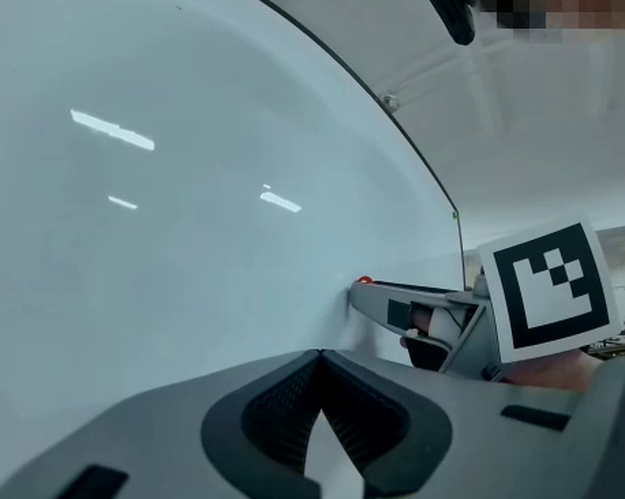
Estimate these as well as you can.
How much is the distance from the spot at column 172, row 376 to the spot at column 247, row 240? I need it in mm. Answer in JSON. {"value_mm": 98}
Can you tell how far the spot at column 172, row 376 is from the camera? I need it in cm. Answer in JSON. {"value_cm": 9.6}
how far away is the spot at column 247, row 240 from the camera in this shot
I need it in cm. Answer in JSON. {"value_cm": 14.1}
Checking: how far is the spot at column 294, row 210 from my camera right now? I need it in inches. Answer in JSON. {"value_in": 6.7}
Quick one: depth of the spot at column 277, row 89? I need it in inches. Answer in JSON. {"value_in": 7.0}
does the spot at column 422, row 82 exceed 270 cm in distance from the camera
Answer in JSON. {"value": false}
